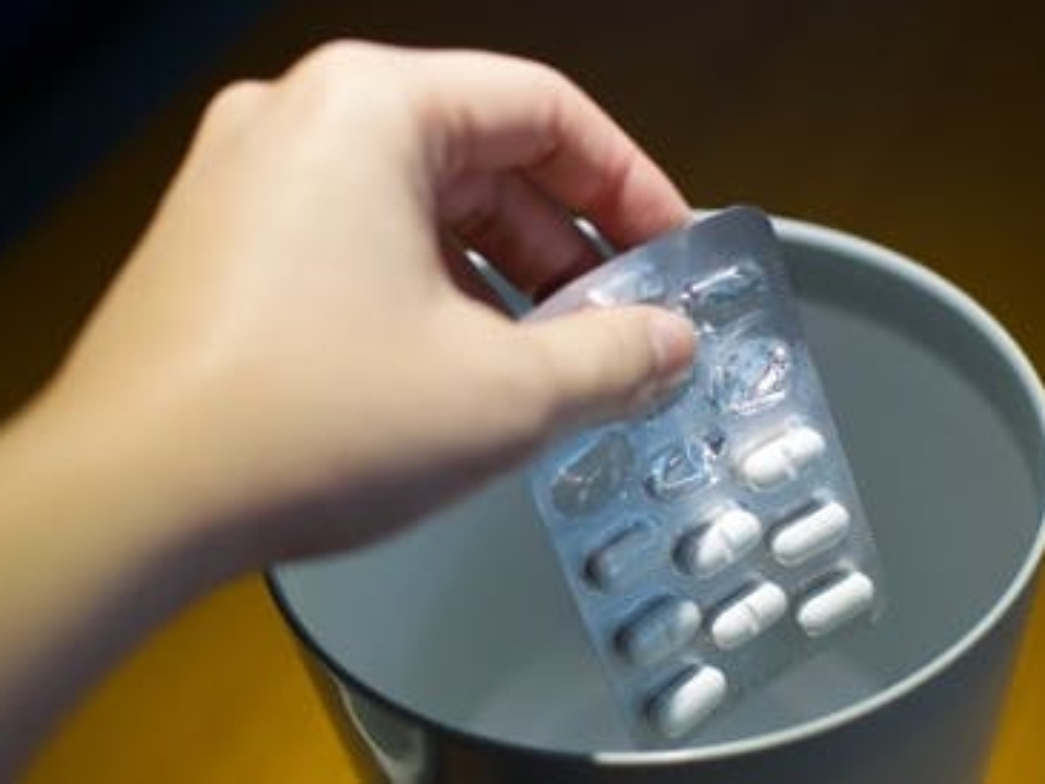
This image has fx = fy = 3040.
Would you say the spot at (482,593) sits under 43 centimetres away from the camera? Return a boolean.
False
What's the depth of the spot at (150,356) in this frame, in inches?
About 19.8 inches
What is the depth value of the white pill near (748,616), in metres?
About 0.605 metres
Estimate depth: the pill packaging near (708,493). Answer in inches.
About 23.4 inches
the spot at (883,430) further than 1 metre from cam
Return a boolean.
False
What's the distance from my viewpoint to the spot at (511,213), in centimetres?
About 62.9 centimetres
